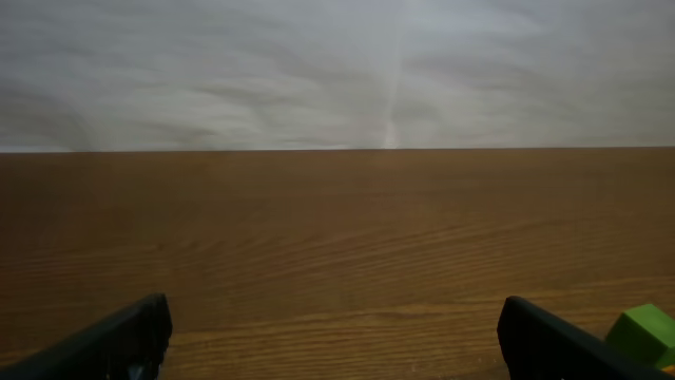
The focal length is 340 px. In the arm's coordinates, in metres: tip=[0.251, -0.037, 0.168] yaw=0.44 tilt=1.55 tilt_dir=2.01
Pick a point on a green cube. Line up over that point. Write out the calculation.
Green cube: at (640, 336)
Going straight down, the gripper lands: below the image
Error right in the image ≈ 0.200 m
Error up in the image ≈ 0.092 m
Image right, in the arm's axes = (cos(yaw), sin(yaw)) = (cos(0.44), sin(0.44)) = (0.905, 0.426)
Image up, in the arm's axes = (-sin(yaw), cos(yaw)) = (-0.426, 0.905)
Move = error right × image right + error up × image up = 0.200 × (0.905, 0.426) + 0.092 × (-0.426, 0.905) = (0.142, 0.168) m
New position = tip + move = (0.251, -0.037) + (0.142, 0.168) = (0.393, 0.131) m
Distance to move = √(0.142² + 0.168²) = 0.220 m
Lined up to begin with (within 0.02 m)? 0.220 ≥ 0.02, so no
